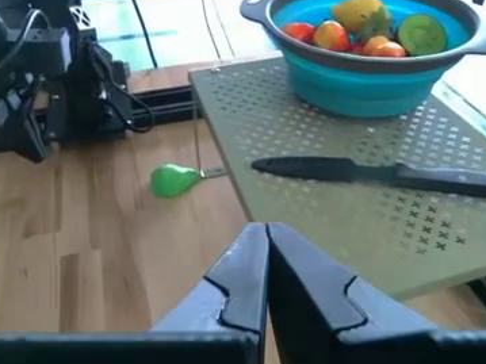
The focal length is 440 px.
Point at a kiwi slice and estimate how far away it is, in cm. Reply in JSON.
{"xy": [420, 29], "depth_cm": 42.4}
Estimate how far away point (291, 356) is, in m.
0.079
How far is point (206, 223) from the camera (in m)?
0.520
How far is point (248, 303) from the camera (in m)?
0.064
